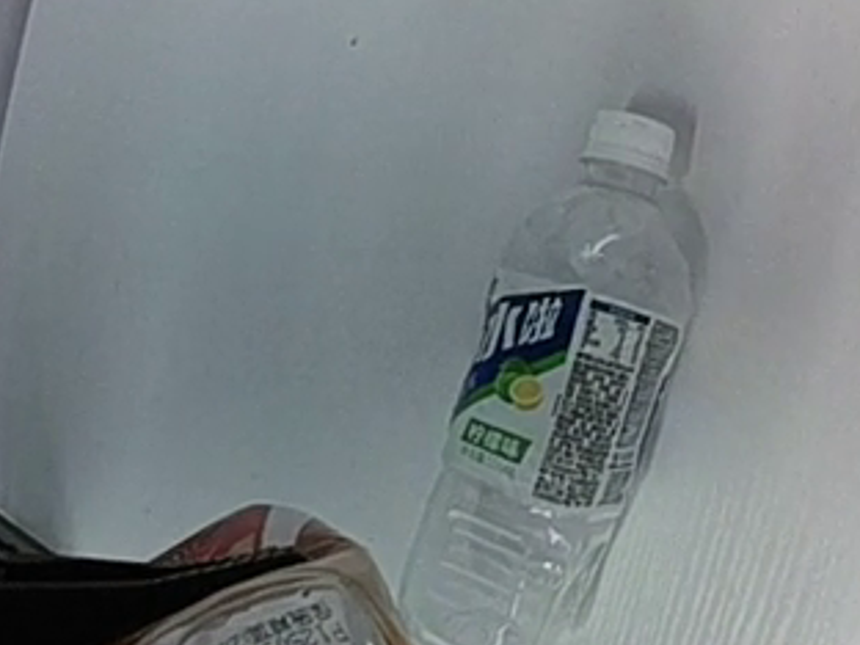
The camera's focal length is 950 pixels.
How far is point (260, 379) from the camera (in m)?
0.474
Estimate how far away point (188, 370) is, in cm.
50.8
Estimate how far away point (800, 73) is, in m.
0.310
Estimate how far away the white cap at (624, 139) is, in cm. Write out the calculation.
Real span ≈ 2.9 cm
Edge pixels: (591, 131), (672, 151)
Span in pixels = √((672 − 591)² + (151 − 131)²) = 83 px
Depth = focal length × real span ÷ span in pixels = 950 × 2.9 ÷ 83 = 33.2 cm
